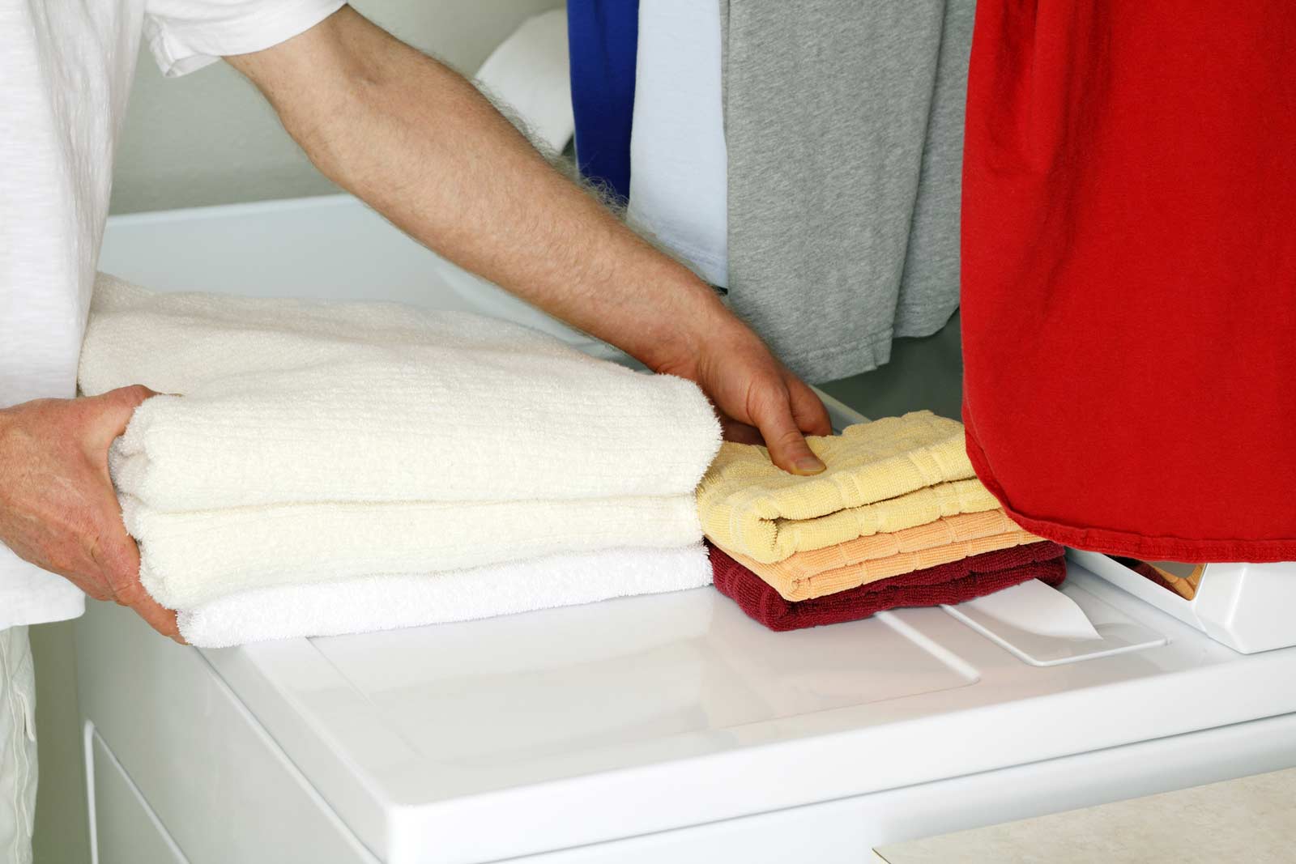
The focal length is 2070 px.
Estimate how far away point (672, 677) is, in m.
1.183
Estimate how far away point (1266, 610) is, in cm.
122.0
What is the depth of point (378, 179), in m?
1.497
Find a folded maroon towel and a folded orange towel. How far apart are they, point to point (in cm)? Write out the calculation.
Folded maroon towel: pixel (891, 589), depth ≈ 126.5 cm
Folded orange towel: pixel (887, 555), depth ≈ 124.3 cm
Offset across the image ≈ 2.2 cm
Depth offset = 126.5 - 124.3 = 2.2 cm
Distance = sqrt(offset across the image^2 + depth offset^2) = sqrt(2.2^2 + 2.2^2) = 3.1 cm
